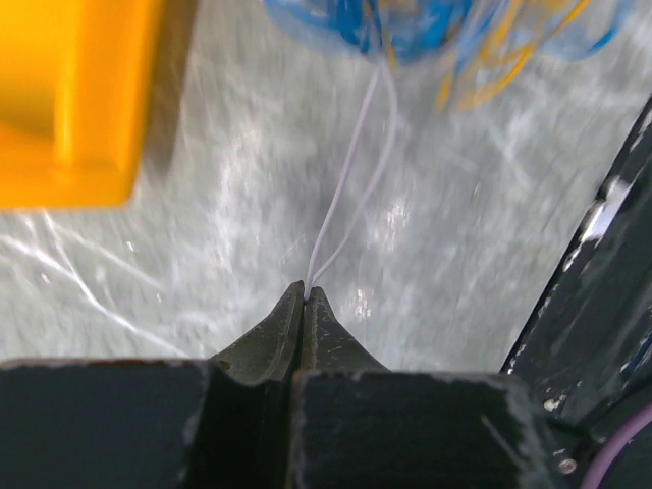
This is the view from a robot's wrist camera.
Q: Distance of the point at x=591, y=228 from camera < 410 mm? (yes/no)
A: Yes.
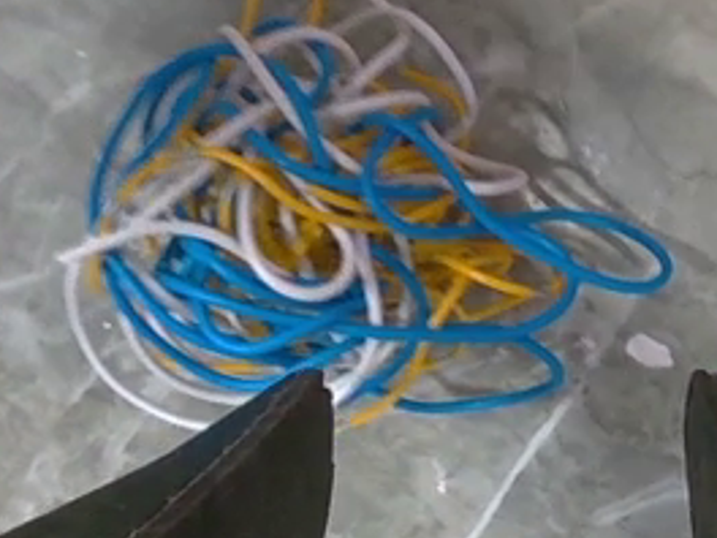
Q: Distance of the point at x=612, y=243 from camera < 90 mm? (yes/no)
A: No.
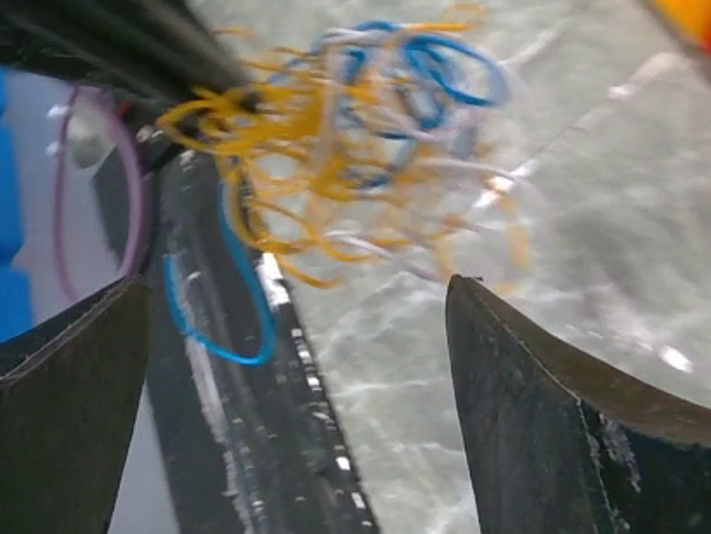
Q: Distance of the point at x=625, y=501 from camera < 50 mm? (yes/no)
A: No.
